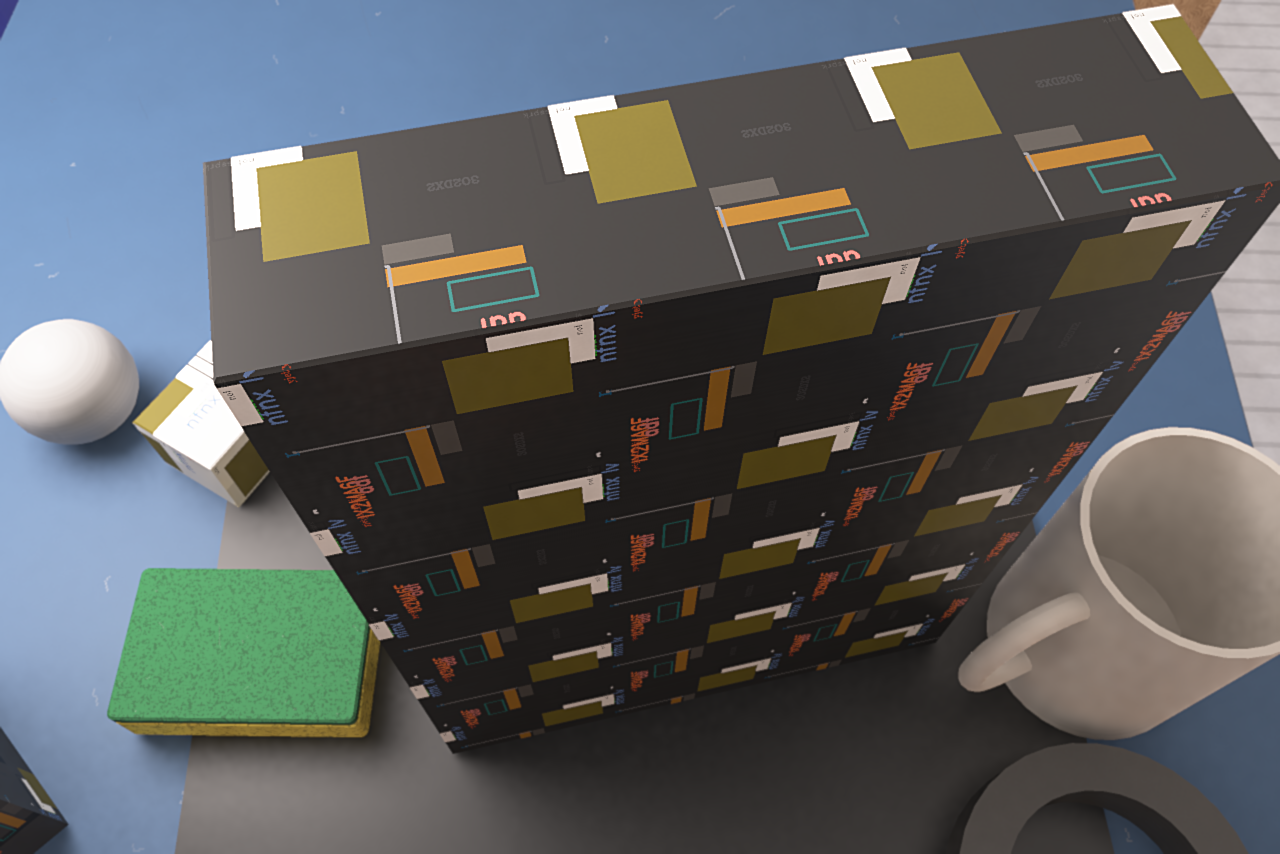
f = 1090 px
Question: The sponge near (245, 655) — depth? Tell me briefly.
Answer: Estimated at 432mm.

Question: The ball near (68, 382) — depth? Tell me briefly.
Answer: Estimated at 469mm.

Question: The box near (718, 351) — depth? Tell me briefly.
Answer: Estimated at 217mm.

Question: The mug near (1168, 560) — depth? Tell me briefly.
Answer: Estimated at 454mm.

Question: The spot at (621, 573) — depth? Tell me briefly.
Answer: Estimated at 309mm.

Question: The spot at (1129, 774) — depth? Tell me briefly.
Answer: Estimated at 414mm.

